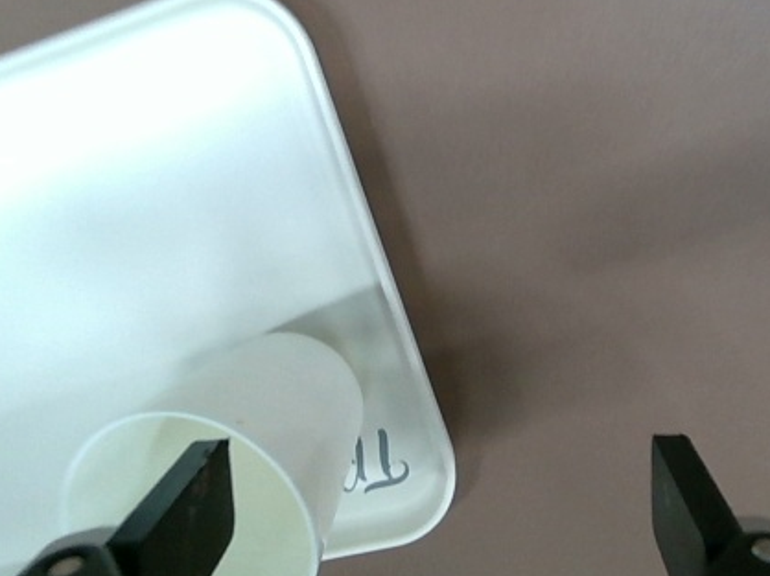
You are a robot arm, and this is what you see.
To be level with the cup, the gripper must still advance 2 inches.
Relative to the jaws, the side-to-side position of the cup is 2 inches to the left.
